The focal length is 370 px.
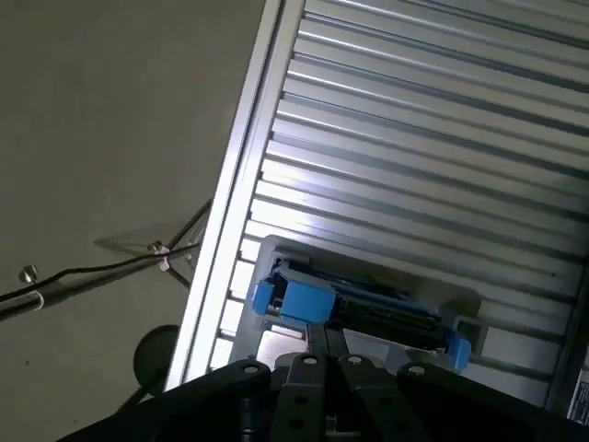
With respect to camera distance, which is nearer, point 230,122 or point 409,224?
point 409,224

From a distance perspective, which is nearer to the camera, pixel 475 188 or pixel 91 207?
pixel 475 188

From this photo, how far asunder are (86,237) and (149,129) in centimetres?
40.0

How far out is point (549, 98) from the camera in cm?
34.3

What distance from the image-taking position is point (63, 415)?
1172 millimetres

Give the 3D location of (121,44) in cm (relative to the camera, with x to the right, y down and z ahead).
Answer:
(-55.0, -58.0, 115.4)

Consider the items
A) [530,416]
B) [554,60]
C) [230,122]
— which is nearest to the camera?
[530,416]

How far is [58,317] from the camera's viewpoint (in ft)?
3.823

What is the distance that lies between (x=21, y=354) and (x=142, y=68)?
100.4 cm

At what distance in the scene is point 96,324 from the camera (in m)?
1.163

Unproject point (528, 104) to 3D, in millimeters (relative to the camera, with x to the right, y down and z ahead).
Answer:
(224, -116, 343)

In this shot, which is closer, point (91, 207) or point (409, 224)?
point (409, 224)

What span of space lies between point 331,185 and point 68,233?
1109 millimetres

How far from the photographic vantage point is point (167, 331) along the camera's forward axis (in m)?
1.135

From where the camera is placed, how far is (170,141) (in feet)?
3.774

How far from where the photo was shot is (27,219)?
1159mm

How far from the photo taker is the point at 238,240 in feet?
1.153

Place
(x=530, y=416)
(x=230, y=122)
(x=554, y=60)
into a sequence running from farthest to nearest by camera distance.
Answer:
(x=230, y=122)
(x=554, y=60)
(x=530, y=416)

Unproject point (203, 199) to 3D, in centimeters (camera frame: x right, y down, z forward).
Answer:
(-28.3, -8.4, 114.8)

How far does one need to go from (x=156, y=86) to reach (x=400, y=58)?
1009 mm

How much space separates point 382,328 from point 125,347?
1180 mm

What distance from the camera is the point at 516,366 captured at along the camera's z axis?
346 mm

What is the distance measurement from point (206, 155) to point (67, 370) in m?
0.830
